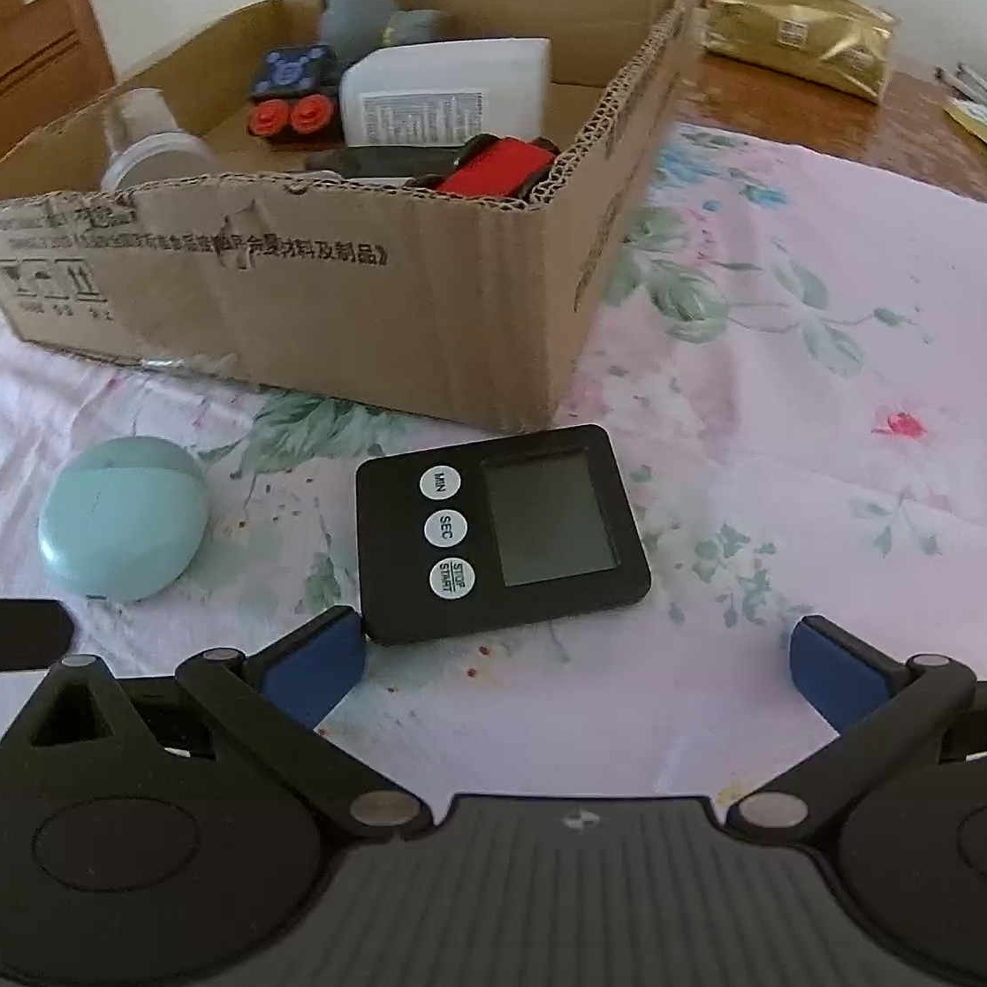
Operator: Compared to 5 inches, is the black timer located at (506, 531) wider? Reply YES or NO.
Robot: NO
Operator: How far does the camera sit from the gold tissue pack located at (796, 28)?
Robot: 13.8 inches
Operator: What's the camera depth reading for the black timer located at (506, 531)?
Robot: 6.3 inches
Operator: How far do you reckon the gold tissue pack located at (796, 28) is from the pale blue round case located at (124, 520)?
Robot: 17.8 inches
